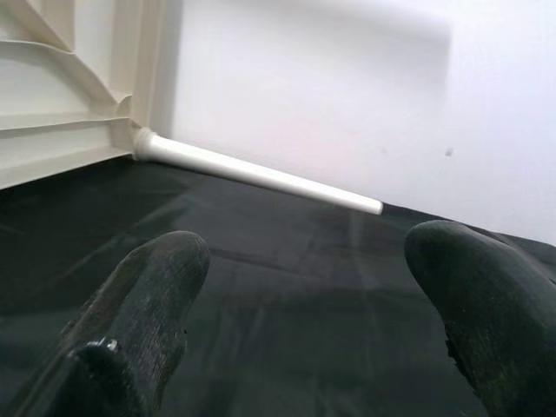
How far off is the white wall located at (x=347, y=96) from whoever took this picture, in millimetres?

Roughly 543 mm

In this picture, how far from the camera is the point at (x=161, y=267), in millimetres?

Roughly 75 mm

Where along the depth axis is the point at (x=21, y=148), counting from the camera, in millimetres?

Roughly 318 mm

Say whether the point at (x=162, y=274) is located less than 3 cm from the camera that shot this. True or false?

False

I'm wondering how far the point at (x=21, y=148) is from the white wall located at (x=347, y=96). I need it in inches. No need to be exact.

Roughly 17 in

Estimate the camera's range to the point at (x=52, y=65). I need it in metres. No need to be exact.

Roughly 0.33 m

